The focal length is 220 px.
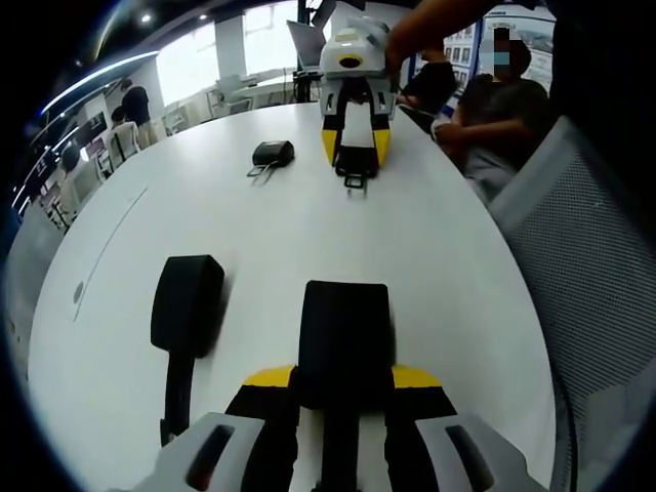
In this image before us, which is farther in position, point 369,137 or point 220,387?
point 369,137

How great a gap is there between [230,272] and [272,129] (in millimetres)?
359

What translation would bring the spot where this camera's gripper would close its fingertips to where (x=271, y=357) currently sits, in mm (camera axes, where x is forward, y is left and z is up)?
(10, 47, -2)

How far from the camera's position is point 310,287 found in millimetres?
116

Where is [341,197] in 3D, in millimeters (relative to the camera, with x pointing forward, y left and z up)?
(220, -4, 68)

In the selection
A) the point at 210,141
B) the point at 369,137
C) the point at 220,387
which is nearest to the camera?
the point at 220,387

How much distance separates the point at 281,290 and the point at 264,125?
434 millimetres

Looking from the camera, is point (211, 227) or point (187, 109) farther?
point (187, 109)

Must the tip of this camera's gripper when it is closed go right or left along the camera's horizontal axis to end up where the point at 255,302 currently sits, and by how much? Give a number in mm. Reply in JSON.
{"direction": "left", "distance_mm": 64}

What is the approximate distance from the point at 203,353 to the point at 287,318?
0.225 feet

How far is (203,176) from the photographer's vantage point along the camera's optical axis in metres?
0.27

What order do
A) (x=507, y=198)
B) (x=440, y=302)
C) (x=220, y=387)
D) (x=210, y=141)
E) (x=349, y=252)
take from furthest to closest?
1. (x=210, y=141)
2. (x=507, y=198)
3. (x=349, y=252)
4. (x=440, y=302)
5. (x=220, y=387)

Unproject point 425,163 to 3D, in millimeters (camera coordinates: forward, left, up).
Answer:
(275, -128, 145)

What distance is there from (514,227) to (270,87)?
2.12 m

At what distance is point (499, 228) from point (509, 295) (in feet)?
0.36

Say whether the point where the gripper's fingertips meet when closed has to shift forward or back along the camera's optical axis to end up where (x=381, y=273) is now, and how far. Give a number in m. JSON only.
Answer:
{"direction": "forward", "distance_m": 0.048}

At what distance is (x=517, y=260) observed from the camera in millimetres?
190

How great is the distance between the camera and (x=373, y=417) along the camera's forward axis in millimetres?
103

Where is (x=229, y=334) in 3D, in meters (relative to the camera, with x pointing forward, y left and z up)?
(0.134, 0.077, -0.051)

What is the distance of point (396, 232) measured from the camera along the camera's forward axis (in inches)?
7.48

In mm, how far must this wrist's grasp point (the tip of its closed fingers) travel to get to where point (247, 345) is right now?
66

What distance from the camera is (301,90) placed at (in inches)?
27.30

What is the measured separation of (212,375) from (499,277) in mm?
245

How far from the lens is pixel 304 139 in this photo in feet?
1.07

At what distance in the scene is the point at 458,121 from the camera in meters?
0.68

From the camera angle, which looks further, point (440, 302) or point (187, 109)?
point (187, 109)

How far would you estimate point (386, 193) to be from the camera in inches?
8.88
